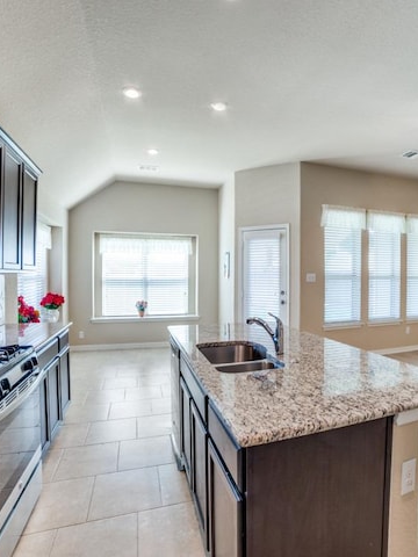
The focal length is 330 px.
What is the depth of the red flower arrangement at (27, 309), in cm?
331.6
